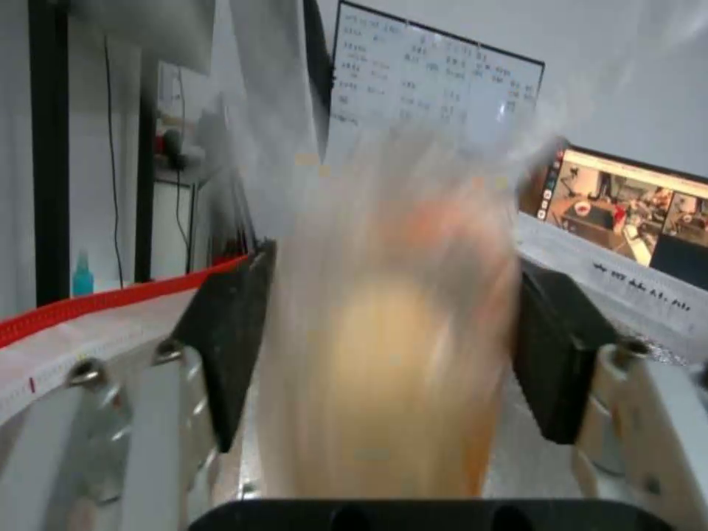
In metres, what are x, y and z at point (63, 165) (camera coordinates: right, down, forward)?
(-0.569, -0.142, 0.694)

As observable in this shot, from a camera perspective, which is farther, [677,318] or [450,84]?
[450,84]

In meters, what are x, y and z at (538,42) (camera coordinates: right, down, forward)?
(1.338, -1.215, 2.628)

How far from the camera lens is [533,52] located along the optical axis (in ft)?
8.668

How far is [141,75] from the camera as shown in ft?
3.761

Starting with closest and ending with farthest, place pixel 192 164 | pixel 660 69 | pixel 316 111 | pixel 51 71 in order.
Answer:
1. pixel 51 71
2. pixel 316 111
3. pixel 192 164
4. pixel 660 69

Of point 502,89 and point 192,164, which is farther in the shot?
point 502,89

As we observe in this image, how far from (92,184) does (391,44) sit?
1970 mm

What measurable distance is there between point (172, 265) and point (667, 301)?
1.881 m

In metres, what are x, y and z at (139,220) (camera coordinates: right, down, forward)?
(-0.754, -0.111, 1.246)

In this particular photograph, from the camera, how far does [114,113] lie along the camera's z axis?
1.037 m

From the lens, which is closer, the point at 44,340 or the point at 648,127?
the point at 44,340

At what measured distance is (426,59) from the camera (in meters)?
2.493

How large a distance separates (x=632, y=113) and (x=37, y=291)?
133.79 inches

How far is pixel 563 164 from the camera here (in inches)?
47.28

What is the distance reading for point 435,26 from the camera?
252.6cm

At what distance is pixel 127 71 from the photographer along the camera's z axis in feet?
3.519

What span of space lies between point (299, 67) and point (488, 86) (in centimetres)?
176.4

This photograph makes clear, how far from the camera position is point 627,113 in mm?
2640

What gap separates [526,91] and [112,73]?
2.659 metres

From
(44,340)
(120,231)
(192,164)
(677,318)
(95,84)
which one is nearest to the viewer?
(44,340)

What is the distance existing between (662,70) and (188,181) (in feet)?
10.227

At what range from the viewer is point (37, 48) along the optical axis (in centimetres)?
63.4
